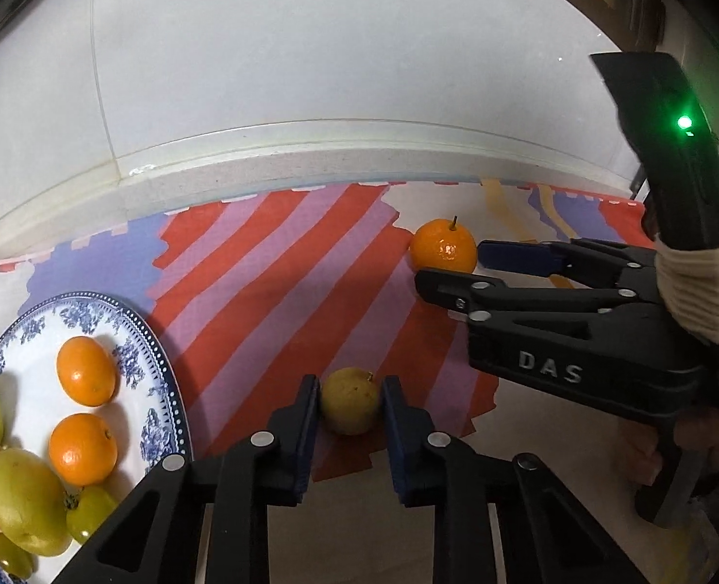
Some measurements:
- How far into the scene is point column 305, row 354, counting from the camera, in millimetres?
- About 137 mm.
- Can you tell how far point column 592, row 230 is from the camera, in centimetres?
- About 27.2 cm.
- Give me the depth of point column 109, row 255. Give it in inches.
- About 6.3 in.
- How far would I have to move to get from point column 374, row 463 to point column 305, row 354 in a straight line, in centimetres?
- About 6.0 cm.
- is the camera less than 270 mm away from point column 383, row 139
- Yep.
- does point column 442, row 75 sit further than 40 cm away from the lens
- Nope.
